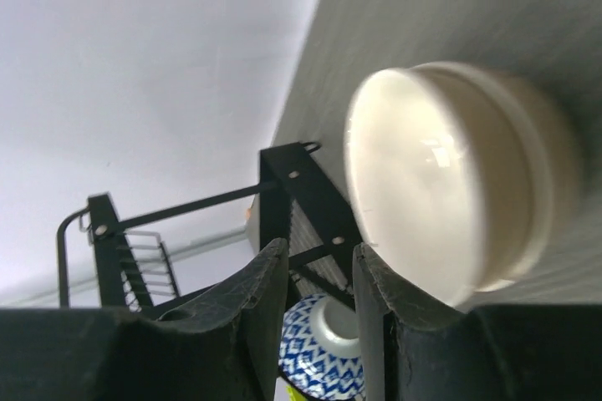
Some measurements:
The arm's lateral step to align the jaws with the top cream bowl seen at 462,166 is 2.0 inches right.
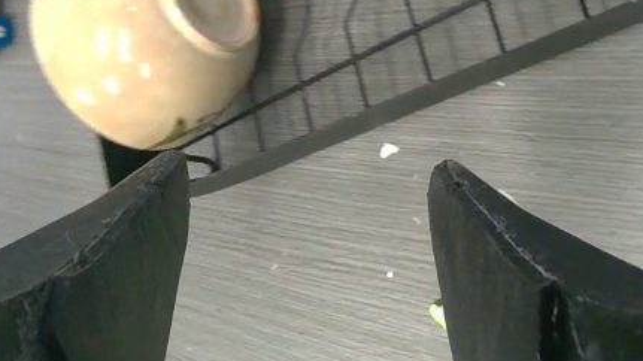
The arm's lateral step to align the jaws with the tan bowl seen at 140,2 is 3.0 inches left.
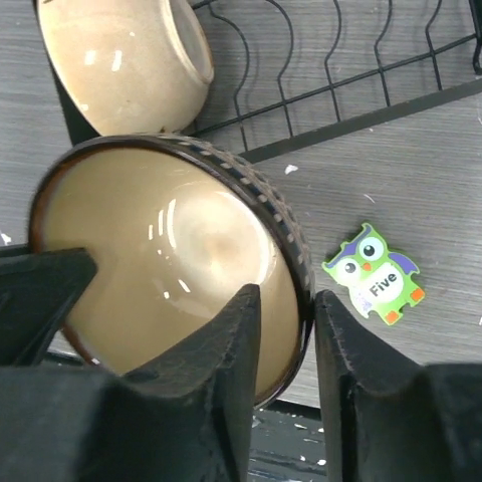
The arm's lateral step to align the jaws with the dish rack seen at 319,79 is 0.9 inches right.
